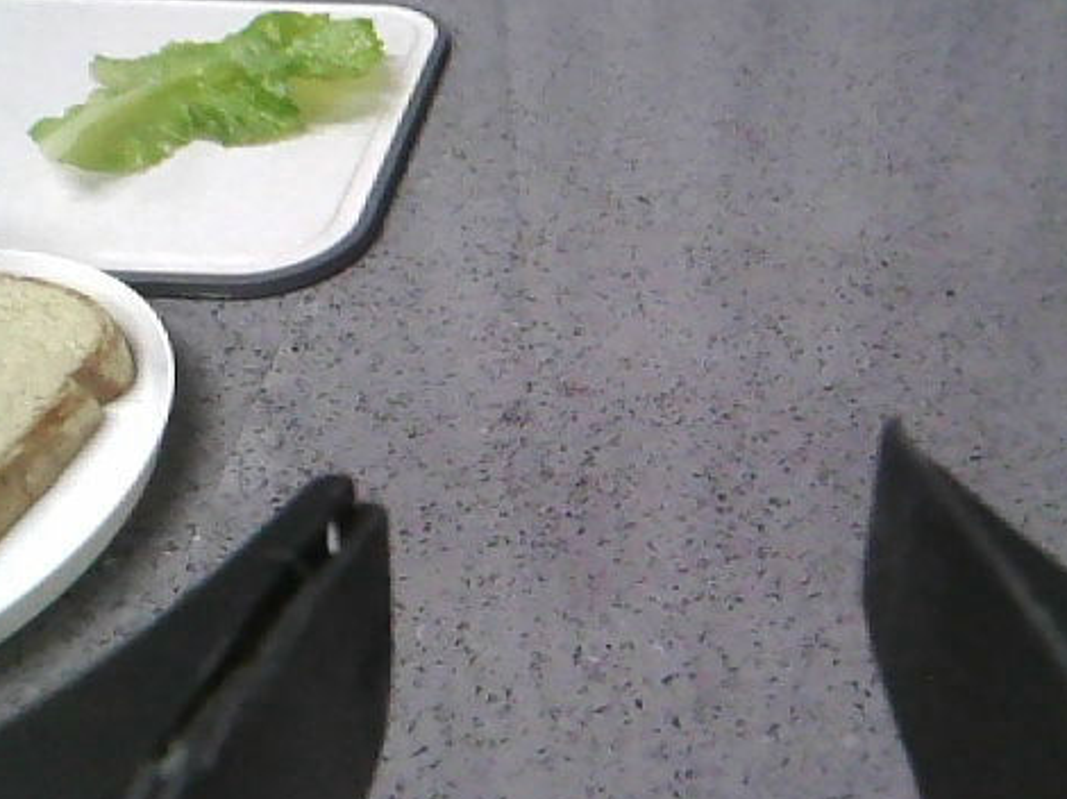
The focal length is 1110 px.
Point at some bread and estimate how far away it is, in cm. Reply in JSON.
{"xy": [3, 364], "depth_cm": 34.7}
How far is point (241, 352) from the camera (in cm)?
38.4
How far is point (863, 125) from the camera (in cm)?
50.9
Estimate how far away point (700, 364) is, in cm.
37.9
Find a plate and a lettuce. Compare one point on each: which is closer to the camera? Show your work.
Plate: at (78, 516), depth ≈ 31.7 cm
Lettuce: at (291, 73), depth ≈ 49.9 cm
Depths: 31.7 < 49.9
Closer: plate
